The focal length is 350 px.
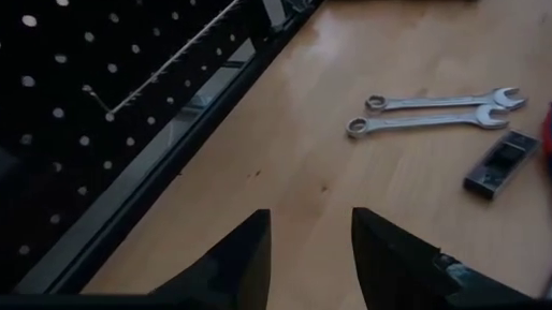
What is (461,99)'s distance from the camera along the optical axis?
1.097 feet

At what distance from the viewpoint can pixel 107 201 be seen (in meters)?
0.337

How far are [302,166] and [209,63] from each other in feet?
0.600

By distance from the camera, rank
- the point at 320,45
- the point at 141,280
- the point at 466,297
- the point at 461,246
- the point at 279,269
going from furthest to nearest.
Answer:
the point at 320,45 > the point at 141,280 > the point at 279,269 > the point at 461,246 > the point at 466,297

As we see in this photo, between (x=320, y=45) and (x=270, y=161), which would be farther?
(x=320, y=45)

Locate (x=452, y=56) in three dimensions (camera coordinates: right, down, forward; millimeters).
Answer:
(198, -111, 388)

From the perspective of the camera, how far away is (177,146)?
38.9cm

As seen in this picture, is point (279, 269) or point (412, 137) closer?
point (279, 269)

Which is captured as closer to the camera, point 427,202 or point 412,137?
point 427,202

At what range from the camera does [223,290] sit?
0.058 meters

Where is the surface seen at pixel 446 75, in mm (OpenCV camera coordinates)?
(181, -85, 369)

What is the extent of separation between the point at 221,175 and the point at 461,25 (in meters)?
0.341

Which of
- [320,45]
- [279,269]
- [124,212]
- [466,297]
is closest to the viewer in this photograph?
[466,297]

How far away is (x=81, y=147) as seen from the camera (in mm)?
309

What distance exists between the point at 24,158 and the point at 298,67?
32.0 cm

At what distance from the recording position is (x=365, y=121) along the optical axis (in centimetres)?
34.9

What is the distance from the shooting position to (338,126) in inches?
14.27

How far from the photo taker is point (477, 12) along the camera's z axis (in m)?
0.433

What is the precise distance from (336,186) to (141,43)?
0.772ft

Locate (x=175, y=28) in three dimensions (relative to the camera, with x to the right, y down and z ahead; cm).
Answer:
(-10.8, -13.6, 37.7)

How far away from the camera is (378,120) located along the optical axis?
0.347m

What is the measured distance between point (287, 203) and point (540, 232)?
189 millimetres

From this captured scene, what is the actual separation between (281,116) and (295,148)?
0.059 m
